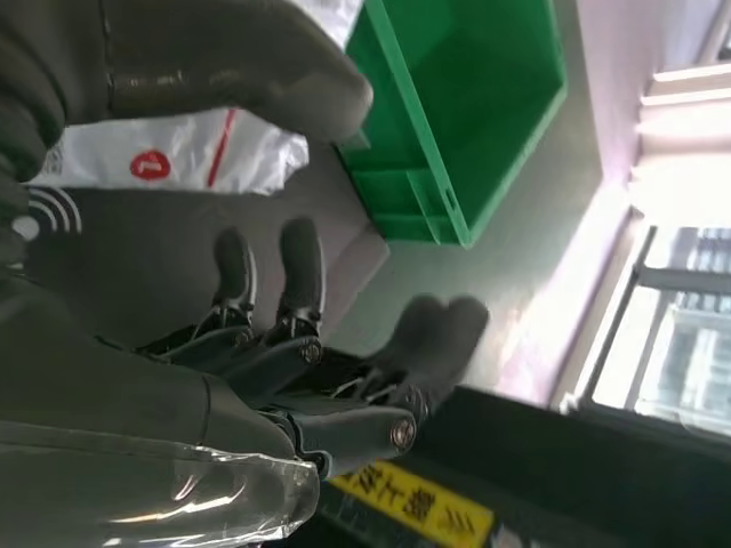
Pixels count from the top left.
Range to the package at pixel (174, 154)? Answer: 246 mm
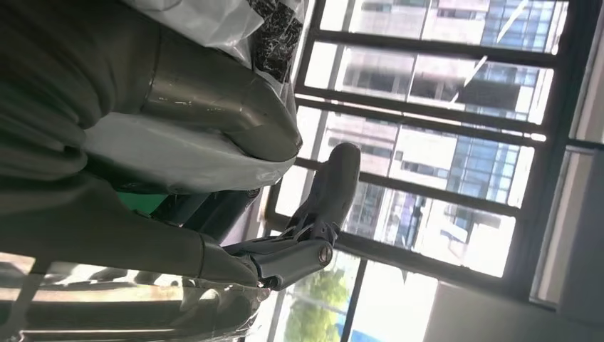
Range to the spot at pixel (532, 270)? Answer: 2373 mm
